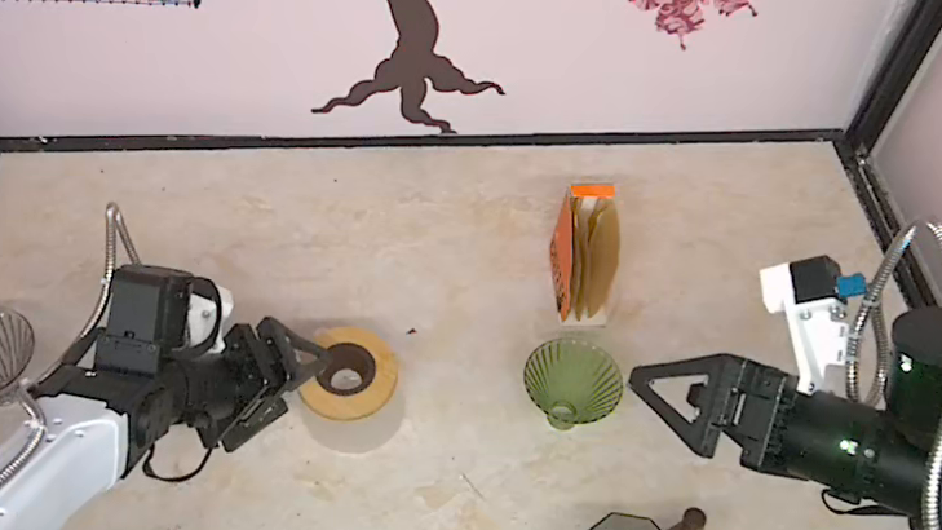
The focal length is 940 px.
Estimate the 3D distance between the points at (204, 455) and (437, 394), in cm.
31.1
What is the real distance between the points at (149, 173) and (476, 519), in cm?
60.1
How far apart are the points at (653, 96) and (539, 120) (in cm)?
15.0
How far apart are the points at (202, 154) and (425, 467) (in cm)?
52.2
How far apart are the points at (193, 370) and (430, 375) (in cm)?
33.1
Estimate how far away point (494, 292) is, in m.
1.09
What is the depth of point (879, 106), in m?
1.21
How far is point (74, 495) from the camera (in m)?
0.58
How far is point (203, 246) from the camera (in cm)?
112.6
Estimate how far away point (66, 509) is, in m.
0.57
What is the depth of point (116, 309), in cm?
70.4
